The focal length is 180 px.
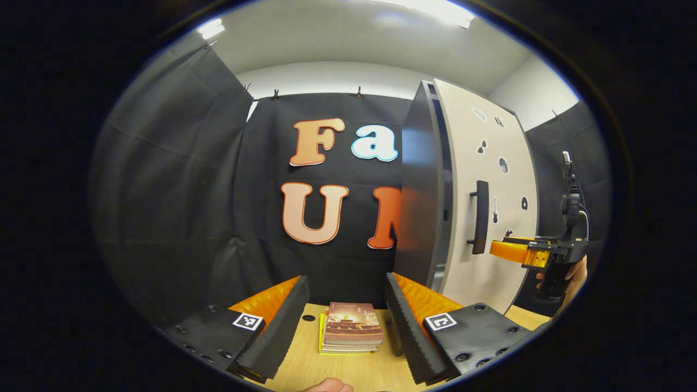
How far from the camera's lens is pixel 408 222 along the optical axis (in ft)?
1.678

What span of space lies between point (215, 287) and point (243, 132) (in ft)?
2.957

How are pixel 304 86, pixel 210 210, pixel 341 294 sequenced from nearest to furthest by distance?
pixel 210 210, pixel 341 294, pixel 304 86

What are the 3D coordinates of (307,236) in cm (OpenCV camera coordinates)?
(-17.0, 19.5, 72.6)

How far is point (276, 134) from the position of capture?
815 millimetres

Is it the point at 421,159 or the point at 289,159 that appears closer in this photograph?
the point at 421,159

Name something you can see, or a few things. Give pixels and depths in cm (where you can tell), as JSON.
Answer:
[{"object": "cabinet", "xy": [421, 190], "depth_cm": 42.0}, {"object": "wooden tabletop", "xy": [348, 370]}]

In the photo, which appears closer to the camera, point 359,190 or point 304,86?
point 359,190

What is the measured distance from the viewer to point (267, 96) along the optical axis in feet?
2.944

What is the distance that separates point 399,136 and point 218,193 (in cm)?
90.5

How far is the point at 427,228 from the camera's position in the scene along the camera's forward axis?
1.171 feet

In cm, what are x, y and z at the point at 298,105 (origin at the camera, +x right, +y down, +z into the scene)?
(-28.9, -61.2, 86.9)

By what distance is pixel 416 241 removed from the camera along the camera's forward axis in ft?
1.337

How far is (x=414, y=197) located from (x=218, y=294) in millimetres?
925

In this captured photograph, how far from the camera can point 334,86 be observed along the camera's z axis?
109.3 cm

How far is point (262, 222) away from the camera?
0.769 metres

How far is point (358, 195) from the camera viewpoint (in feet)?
2.381

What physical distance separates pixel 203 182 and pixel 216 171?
0.098 metres
